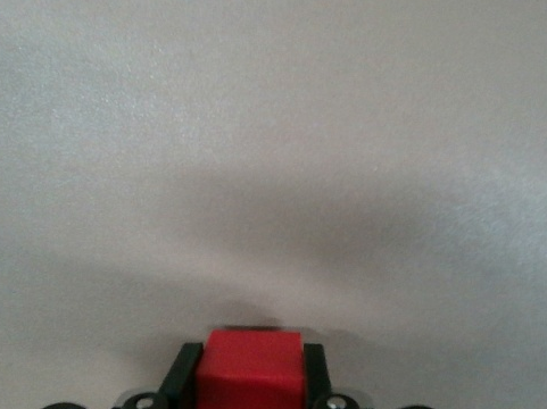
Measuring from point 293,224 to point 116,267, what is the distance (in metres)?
0.070

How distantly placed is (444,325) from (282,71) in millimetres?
116

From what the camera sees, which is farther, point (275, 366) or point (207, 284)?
point (207, 284)

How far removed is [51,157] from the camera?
0.164 metres

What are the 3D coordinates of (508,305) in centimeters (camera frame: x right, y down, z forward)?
(9.3, 4.0, 17.0)

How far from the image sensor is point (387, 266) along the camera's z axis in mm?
169

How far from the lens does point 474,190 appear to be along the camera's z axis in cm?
16.7

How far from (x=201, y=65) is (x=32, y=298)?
109mm

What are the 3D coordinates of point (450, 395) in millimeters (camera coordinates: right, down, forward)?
(72, 77, 173)

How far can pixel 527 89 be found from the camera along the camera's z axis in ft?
0.539

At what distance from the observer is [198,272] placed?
16.8 cm

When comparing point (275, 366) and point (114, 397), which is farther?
point (114, 397)

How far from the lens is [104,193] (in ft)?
0.542

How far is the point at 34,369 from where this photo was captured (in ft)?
0.561

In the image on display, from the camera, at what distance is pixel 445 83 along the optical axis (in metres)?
0.164

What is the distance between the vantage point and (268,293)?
16.9 centimetres

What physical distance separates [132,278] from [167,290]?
1.4cm

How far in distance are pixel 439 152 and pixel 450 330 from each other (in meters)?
0.070

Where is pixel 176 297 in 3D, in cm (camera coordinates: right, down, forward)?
(-3.7, 3.6, 16.9)

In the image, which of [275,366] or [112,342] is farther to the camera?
[112,342]

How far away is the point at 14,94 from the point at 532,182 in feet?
0.642
